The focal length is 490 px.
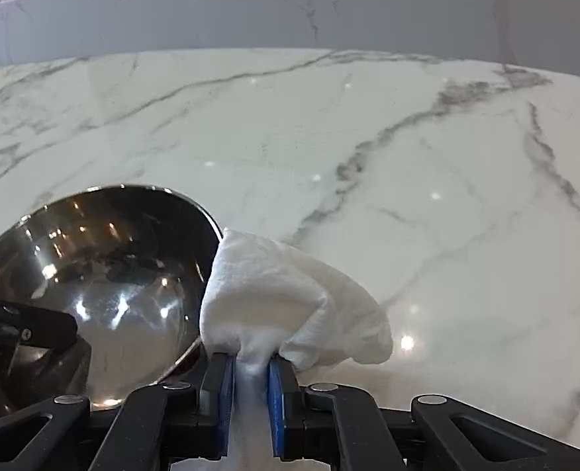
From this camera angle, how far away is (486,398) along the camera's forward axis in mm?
211

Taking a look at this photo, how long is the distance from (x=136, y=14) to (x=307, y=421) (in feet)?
5.554

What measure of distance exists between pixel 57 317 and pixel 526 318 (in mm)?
227

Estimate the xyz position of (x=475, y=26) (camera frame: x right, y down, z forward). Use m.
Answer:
(0.528, -0.582, 1.236)

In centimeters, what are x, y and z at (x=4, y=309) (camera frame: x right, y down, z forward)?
(-11.4, 3.0, 17.4)

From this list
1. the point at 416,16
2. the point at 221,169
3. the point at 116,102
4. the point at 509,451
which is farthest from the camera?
the point at 416,16

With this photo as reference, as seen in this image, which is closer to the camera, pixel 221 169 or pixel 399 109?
pixel 221 169

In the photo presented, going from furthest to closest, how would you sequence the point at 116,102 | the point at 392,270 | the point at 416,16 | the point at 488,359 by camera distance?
the point at 416,16 > the point at 116,102 > the point at 392,270 > the point at 488,359

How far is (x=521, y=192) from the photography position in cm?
31.2

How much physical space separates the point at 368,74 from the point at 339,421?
41.8 centimetres

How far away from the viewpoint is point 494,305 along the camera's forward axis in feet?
0.820

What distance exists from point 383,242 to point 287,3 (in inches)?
50.32

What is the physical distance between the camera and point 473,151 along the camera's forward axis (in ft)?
1.145

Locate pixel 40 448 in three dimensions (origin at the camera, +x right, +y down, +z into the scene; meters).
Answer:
(-0.038, 0.034, 0.065)

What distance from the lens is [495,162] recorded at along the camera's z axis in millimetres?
339

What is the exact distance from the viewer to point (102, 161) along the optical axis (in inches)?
15.38

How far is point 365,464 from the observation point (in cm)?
6.7

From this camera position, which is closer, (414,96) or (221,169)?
(221,169)

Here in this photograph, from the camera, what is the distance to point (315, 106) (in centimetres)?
41.5

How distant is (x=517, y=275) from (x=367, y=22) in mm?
1251

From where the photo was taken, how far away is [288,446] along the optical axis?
95mm

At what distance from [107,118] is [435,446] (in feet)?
1.458
